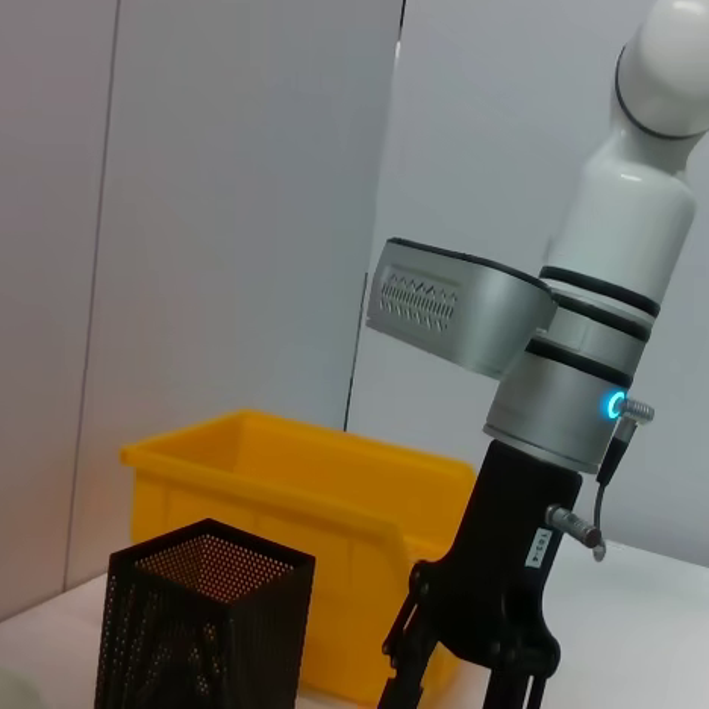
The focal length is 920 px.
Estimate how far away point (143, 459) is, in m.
0.55
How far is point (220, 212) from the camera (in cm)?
70.4
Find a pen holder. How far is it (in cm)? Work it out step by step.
Pixel: (205, 620)
Opposite edges: (103, 609), (305, 628)
Span in pixels = √((305 - 103)² + (628 - 609)²) = 203 px
Real span ≈ 9.7 cm
Depth = focal length × real span / span in pixels = 920 × 9.7 / 203 = 44.0 cm
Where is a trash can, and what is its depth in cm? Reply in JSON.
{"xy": [296, 467], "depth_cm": 66.5}
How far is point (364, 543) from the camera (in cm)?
51.6
